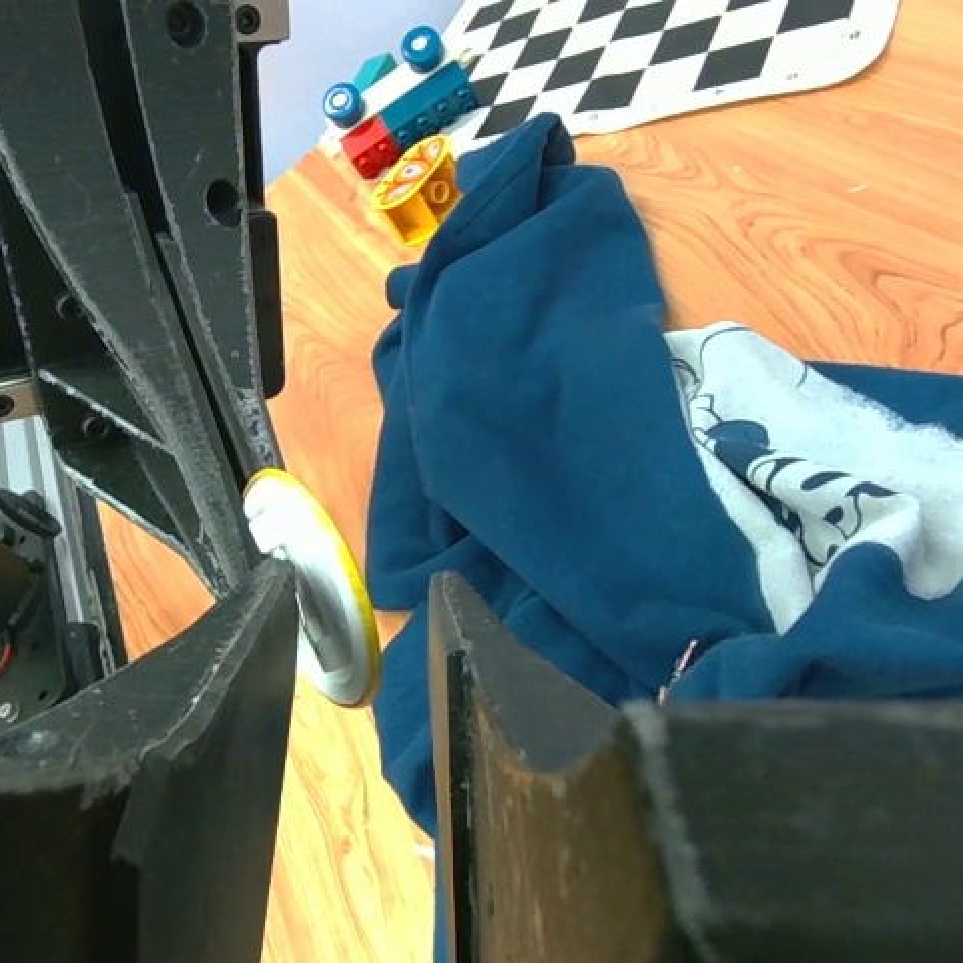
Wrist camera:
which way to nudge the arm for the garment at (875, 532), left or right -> Right for the garment at (875, 532).
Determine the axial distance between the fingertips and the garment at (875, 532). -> 4 centimetres.
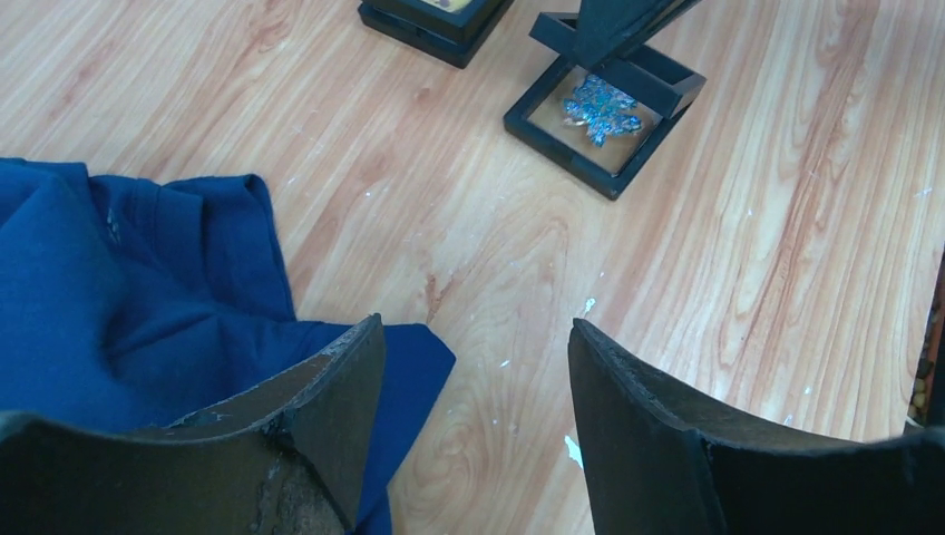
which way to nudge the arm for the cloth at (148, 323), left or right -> Left for the cloth at (148, 323).
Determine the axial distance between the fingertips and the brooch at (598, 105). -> 14 centimetres.
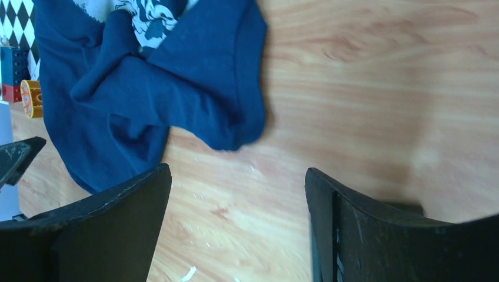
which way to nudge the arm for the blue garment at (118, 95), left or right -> Left for the blue garment at (118, 95).
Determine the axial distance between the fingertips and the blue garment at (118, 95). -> 13 centimetres.
